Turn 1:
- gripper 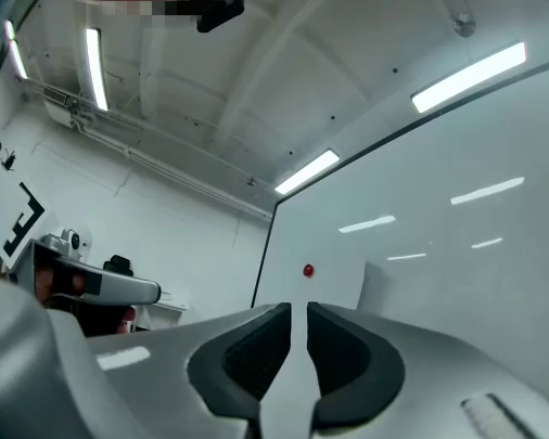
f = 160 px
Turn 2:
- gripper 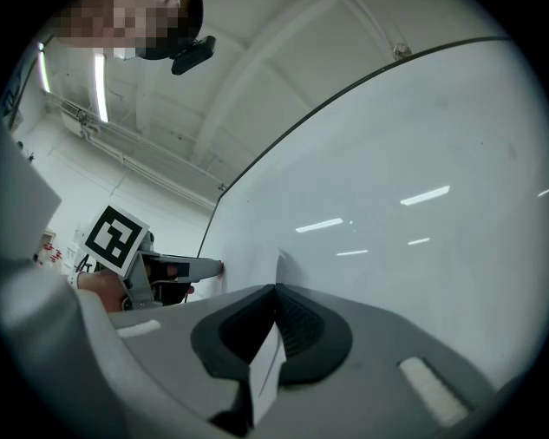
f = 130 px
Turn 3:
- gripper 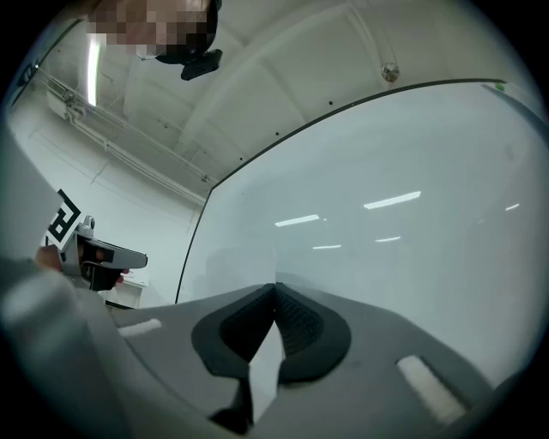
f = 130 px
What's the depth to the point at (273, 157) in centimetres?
32

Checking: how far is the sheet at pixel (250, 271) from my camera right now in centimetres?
21

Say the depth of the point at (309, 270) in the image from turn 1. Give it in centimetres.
37

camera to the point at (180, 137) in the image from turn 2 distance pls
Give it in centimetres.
230

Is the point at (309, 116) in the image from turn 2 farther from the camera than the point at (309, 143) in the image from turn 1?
nope

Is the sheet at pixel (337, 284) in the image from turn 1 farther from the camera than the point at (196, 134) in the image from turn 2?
nope

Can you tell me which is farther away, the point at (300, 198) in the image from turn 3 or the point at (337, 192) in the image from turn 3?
point at (300, 198) in the image from turn 3

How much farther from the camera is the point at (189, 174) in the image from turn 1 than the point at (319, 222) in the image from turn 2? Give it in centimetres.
305

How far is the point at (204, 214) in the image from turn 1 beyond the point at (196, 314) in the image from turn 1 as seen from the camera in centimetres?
63

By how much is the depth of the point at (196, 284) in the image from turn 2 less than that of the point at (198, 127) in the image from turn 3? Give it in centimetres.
176

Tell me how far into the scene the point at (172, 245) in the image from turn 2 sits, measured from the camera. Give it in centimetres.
232

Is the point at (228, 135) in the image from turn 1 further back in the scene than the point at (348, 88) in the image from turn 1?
yep

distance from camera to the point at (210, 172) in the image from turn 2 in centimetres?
318

